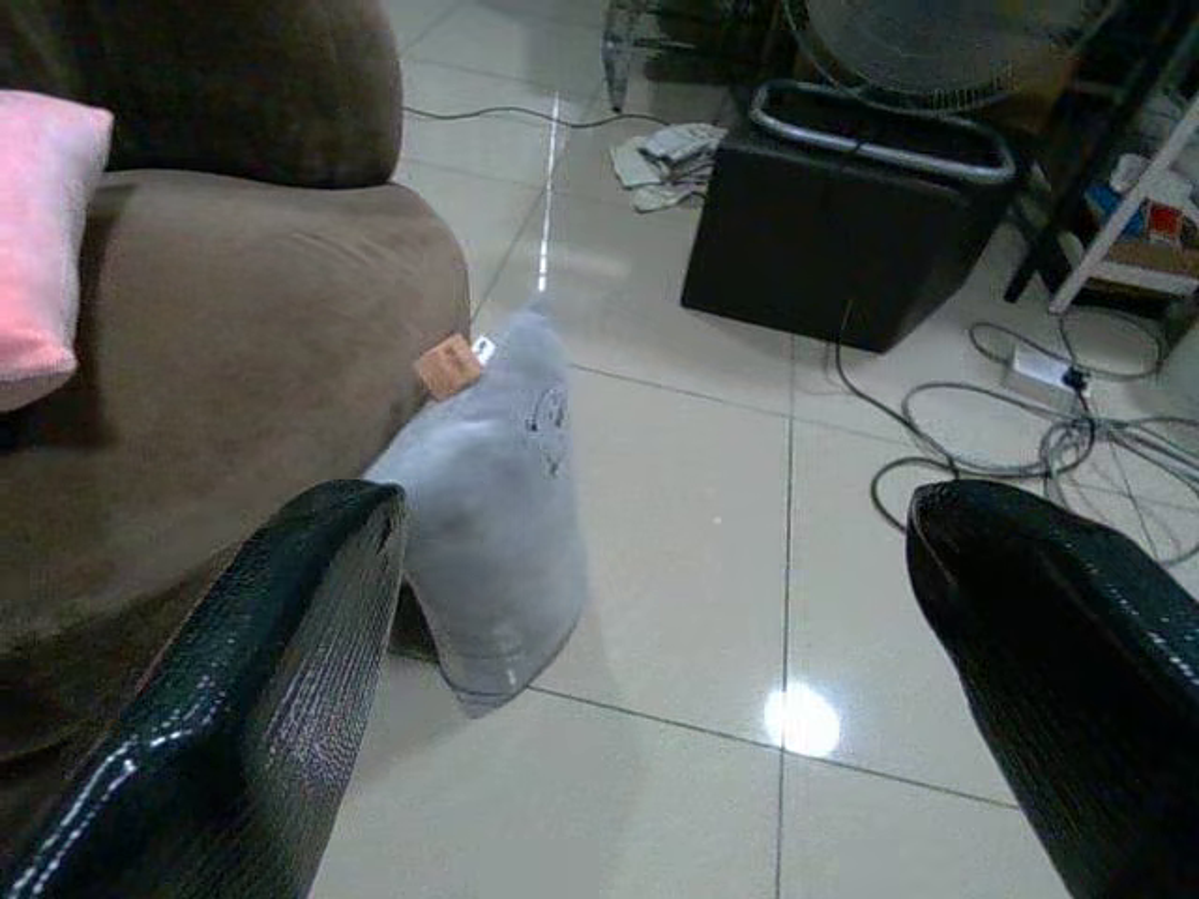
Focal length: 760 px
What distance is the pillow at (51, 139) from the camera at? around 604 mm
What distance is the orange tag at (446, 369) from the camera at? around 606 mm
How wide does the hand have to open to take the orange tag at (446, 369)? around 45 mm
